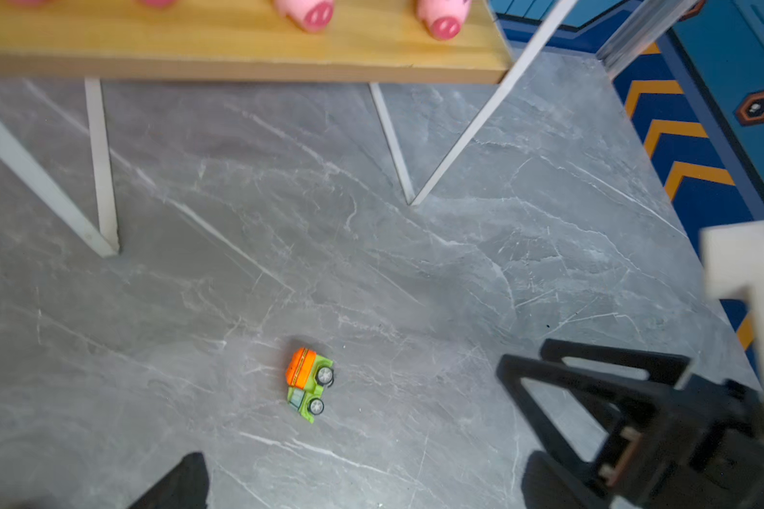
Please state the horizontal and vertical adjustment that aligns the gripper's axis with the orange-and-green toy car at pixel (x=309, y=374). Left: 1.7 in and down: 3.3 in.
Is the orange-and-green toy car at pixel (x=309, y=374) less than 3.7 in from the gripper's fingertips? No.
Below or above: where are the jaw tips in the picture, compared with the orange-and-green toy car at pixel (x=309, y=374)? Below.
